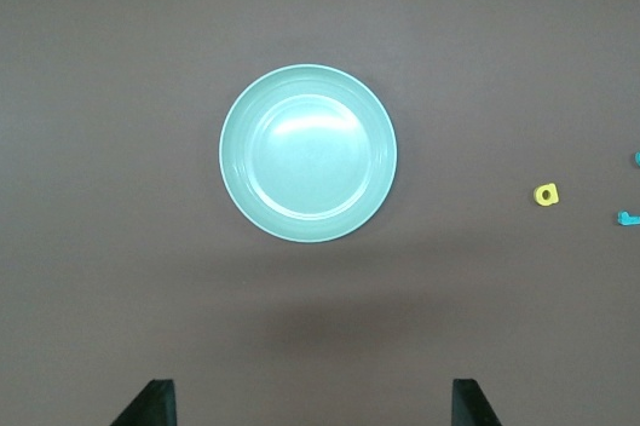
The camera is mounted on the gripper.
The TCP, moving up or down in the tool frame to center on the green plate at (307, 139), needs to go 112 millimeters up.
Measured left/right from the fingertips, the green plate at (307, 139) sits 33 millimeters left.
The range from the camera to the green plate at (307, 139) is 540 millimeters.
